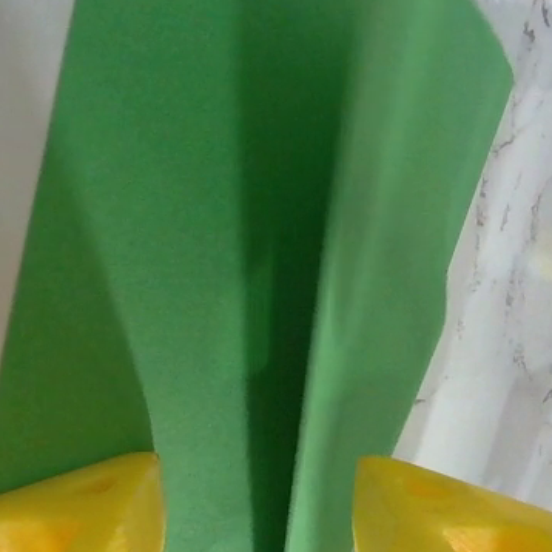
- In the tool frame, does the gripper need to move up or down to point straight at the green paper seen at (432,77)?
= up
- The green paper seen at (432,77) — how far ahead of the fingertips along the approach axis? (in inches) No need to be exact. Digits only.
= 2
